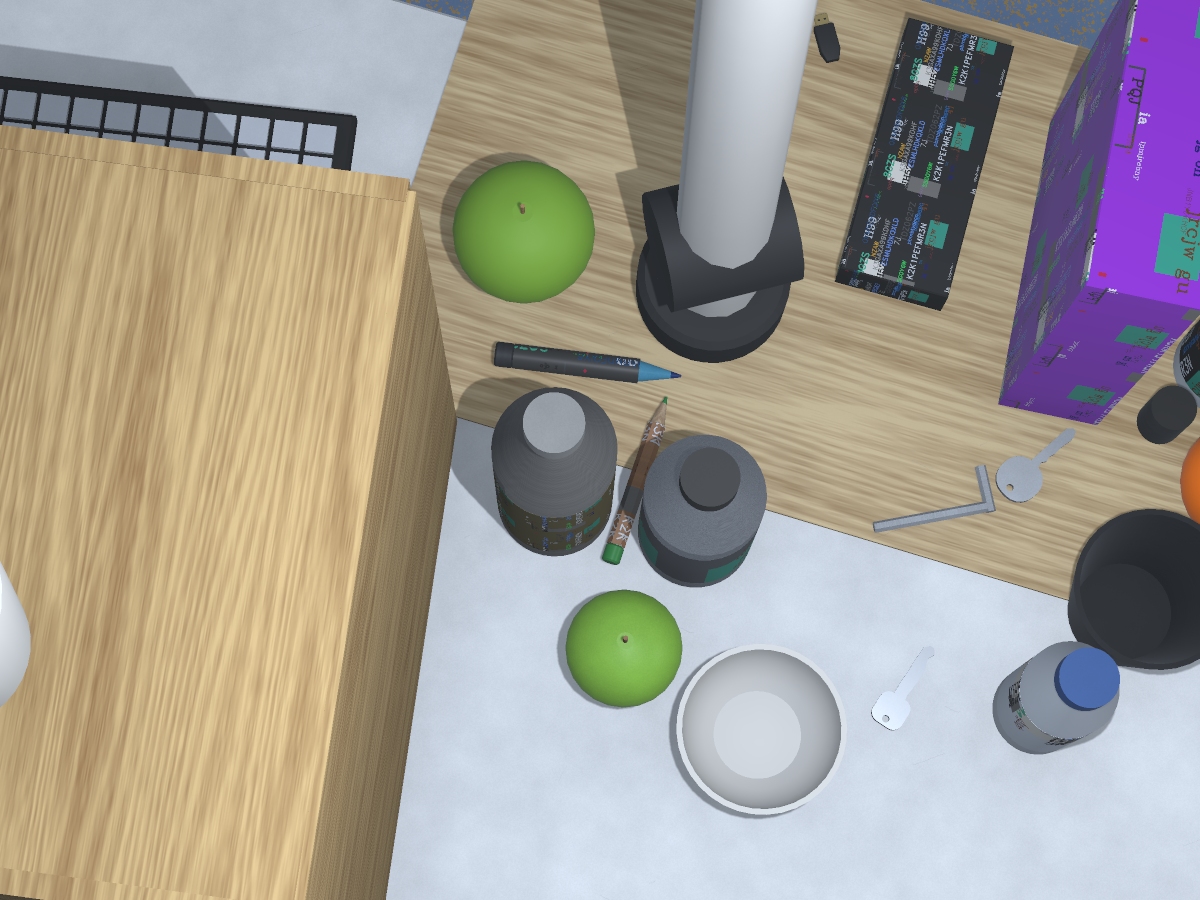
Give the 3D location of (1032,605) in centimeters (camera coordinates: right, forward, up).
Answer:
(23.8, 136.4, -8.6)

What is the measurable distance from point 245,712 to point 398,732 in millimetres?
321

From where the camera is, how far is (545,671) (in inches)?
53.22

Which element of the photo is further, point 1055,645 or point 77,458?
point 1055,645

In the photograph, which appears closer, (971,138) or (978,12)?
(971,138)

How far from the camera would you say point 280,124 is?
1400mm

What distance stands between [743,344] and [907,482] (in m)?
0.120

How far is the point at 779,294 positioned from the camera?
1.361m

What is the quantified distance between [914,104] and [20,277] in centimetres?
59.4

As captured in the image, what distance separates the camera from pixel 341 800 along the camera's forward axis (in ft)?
3.323

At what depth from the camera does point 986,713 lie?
135.0 cm

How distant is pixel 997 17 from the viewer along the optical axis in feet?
7.766

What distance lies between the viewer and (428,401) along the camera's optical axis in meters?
1.174

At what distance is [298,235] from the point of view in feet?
3.223

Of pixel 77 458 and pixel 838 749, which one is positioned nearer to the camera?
pixel 77 458

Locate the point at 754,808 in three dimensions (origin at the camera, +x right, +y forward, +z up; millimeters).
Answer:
(81, 1303, -189)

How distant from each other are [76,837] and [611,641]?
1.387 feet
